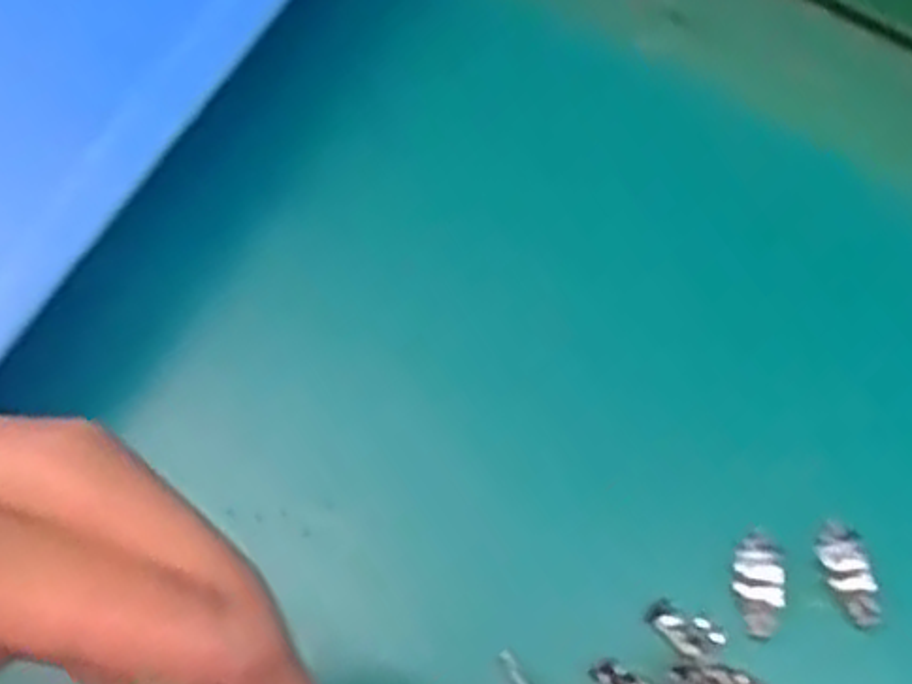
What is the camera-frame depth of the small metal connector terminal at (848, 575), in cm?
31.3
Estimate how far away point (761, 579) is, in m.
0.307
